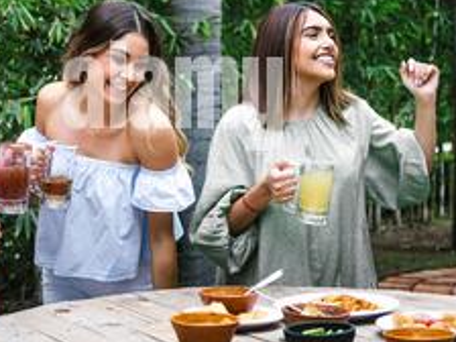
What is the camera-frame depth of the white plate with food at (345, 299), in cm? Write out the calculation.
Opposite edges: (276, 302), (398, 308)
Real span across the line of sight ≈ 27.1 cm
Span in pixels = √((398 - 276)² + (308 - 302)²) = 122 px
Focal length ≈ 1010 px
Depth = focal length × real span / span in pixels = 1010 × 27.1 / 122 = 224.4 cm
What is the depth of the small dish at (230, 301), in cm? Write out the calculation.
Opposite edges: (199, 298), (257, 298)
Real span across the line of sight ≈ 12.3 cm
Span in pixels = 257 - 199 = 58 px
Depth = focal length × real span / span in pixels = 1010 × 12.3 / 58 = 214.2 cm
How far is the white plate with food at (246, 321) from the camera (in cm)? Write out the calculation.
Opposite edges: (184, 310), (280, 311)
Real span across the line of sight ≈ 20.0 cm
Span in pixels = √((280 - 184)² + (311 - 310)²) = 96 px
Depth = focal length × real span / span in pixels = 1010 × 20.0 / 96 = 210.4 cm
